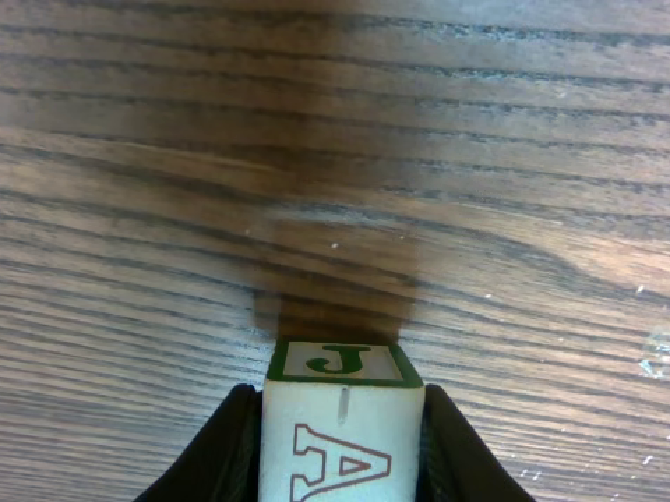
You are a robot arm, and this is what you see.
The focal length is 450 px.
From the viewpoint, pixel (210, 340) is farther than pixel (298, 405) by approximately 2.8 cm.
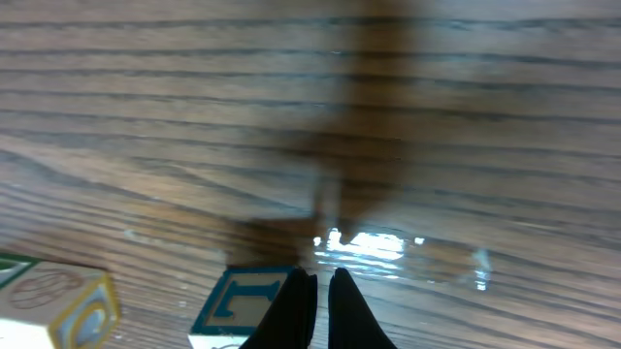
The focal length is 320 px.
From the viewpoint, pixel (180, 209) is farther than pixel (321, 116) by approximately 2.2 cm.
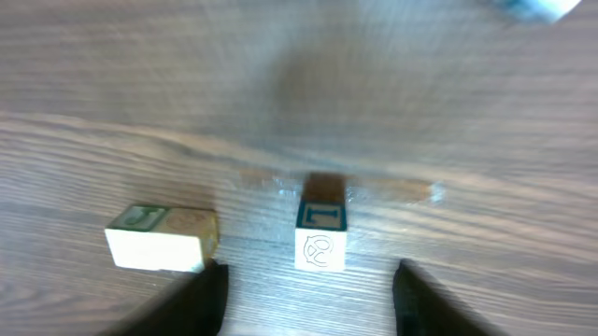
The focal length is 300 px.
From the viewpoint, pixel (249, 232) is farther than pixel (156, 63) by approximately 4.4 cm.
